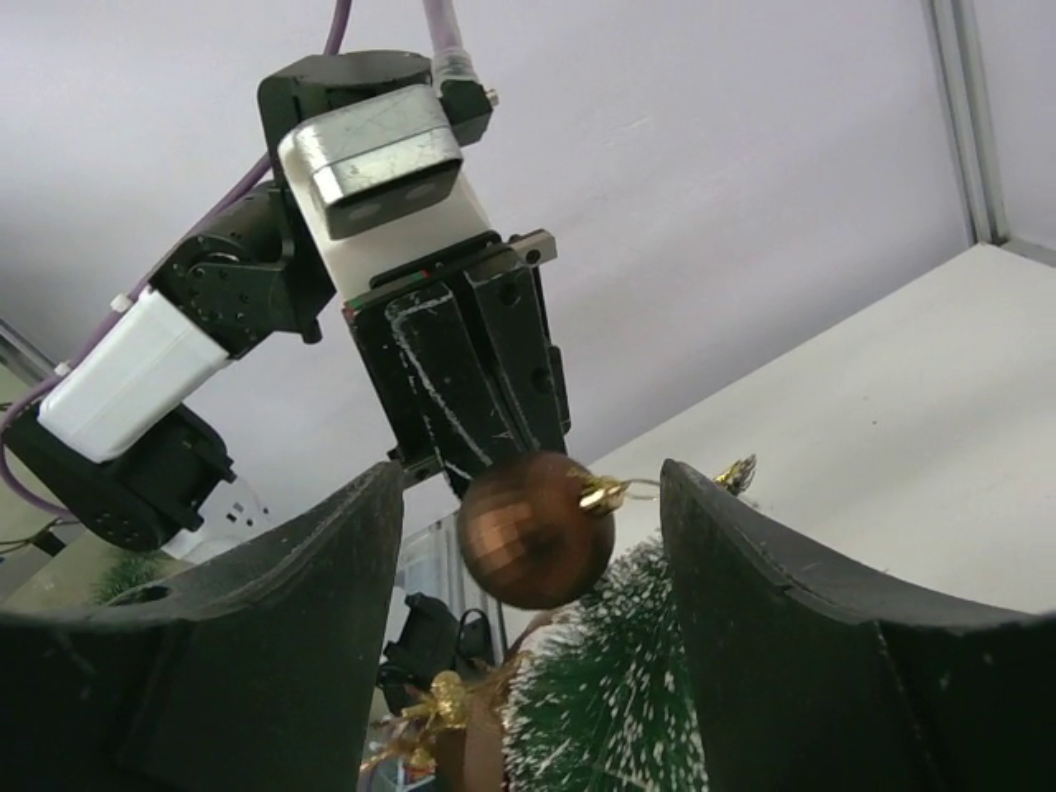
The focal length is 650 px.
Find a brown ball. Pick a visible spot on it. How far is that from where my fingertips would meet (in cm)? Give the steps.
Where the fingertips would meet: pixel (530, 473), depth ~ 14.9 cm
Brown ball: pixel (537, 551), depth ~ 18.3 cm
Ahead = object depth - fingertip depth = 18.3 - 14.9 = 3.4 cm
Right of the fingertips ~ 0.2 cm
Down from the fingertips ~ 2.6 cm
Distance = sqrt(ahead**2 + right**2 + down**2) = sqrt(3.4**2 + 0.2**2 + 2.6**2) = 4.3 cm
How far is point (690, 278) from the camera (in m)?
0.781
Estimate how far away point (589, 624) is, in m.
0.199
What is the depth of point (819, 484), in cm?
63.7
